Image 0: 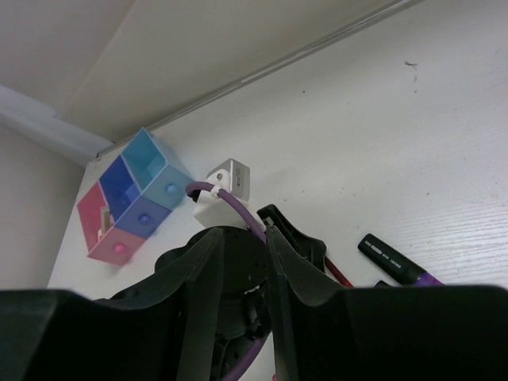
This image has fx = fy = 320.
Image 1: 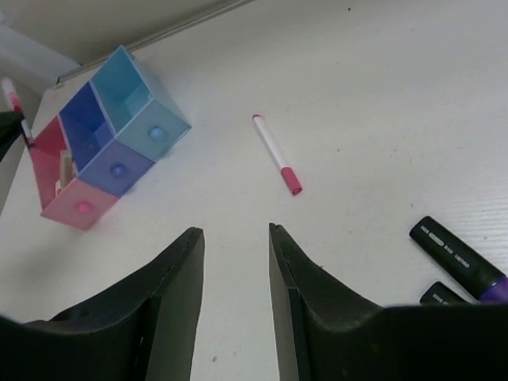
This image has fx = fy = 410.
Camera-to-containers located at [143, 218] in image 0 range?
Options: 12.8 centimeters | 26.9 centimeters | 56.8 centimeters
56.8 centimeters
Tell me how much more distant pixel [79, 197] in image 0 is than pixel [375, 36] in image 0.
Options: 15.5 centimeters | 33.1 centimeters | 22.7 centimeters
33.1 centimeters
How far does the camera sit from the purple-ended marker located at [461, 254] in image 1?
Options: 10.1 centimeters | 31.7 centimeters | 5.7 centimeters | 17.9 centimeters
31.7 centimeters
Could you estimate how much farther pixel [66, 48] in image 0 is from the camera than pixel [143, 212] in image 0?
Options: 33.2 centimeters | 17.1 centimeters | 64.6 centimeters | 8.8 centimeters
8.8 centimeters
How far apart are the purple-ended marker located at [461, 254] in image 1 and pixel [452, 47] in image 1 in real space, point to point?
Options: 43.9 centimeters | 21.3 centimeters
21.3 centimeters
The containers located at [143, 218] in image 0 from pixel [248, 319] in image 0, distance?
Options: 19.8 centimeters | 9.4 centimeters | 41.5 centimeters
41.5 centimeters
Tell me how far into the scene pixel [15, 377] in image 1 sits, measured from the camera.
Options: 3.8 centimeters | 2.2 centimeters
3.8 centimeters
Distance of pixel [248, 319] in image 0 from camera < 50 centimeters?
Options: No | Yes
Yes
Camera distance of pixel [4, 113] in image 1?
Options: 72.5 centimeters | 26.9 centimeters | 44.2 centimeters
44.2 centimeters
